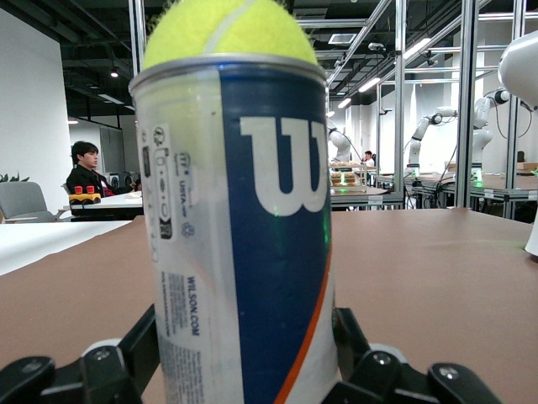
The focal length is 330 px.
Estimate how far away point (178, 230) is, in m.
0.100
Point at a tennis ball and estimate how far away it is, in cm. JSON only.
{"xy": [197, 27], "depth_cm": 9.7}
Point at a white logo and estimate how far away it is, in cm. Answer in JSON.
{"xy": [281, 204], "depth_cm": 10.1}
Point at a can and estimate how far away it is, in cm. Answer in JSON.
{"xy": [232, 126], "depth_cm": 9.3}
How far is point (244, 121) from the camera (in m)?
0.093
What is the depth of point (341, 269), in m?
0.560
